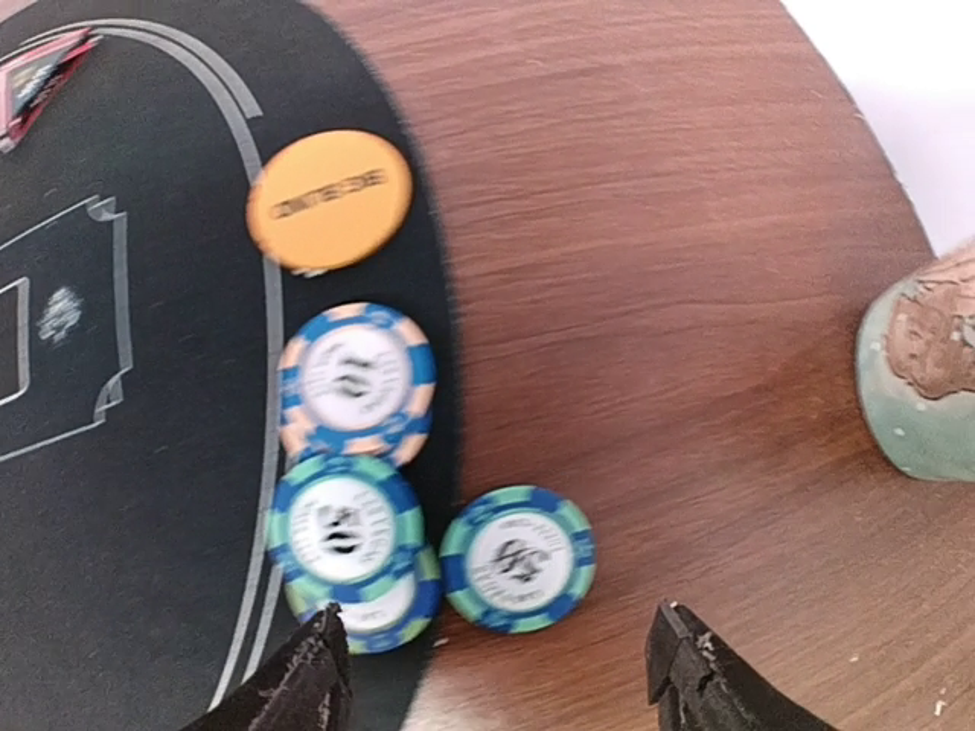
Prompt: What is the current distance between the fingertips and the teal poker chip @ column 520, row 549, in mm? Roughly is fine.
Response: I'd put it at 37 mm.

